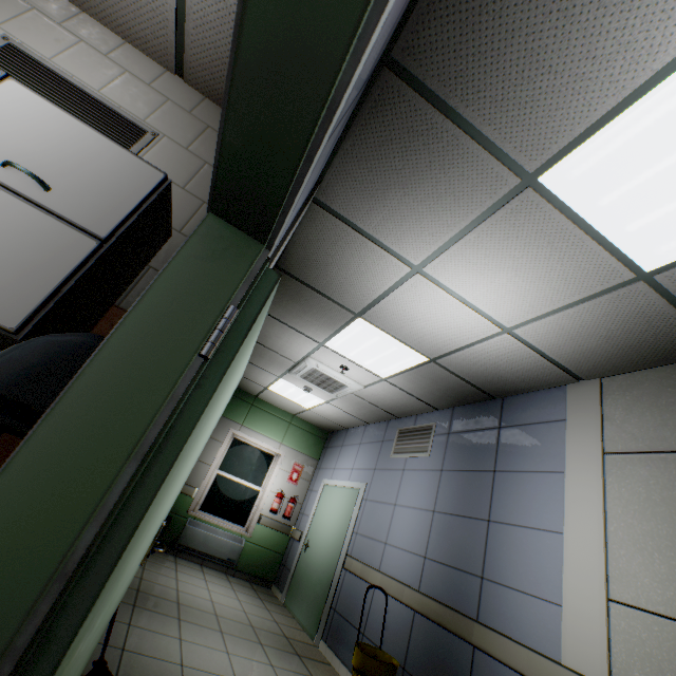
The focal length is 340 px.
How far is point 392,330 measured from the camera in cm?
356

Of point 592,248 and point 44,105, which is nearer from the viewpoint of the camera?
point 44,105

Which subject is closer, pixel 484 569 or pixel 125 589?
pixel 125 589

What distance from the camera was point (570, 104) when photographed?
1527 mm

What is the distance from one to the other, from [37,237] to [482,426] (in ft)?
13.8

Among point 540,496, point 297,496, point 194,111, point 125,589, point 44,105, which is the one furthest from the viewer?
point 297,496

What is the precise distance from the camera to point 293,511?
7.20m

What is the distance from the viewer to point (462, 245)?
2.37 metres

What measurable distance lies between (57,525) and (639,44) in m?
2.41

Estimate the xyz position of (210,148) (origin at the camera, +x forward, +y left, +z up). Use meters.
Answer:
(2.00, 0.75, 1.12)

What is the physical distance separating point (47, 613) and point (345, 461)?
6.34 meters

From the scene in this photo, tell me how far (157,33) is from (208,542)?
7348 millimetres

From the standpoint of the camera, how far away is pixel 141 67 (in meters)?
1.98

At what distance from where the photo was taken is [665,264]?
2.00 meters

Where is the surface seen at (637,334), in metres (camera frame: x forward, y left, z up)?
(2.49, -2.20, 0.03)

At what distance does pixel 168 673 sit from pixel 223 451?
15.4 ft

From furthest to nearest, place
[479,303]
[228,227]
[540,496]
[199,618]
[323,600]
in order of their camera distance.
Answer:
1. [323,600]
2. [199,618]
3. [540,496]
4. [479,303]
5. [228,227]

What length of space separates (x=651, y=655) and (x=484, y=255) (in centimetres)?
260

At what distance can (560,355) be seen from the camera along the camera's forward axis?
2977mm

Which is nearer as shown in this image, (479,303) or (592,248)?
(592,248)

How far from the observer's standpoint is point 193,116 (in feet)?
6.63

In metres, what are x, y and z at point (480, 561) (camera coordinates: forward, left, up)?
(3.19, -1.34, -2.11)

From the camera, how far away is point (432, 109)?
173 centimetres
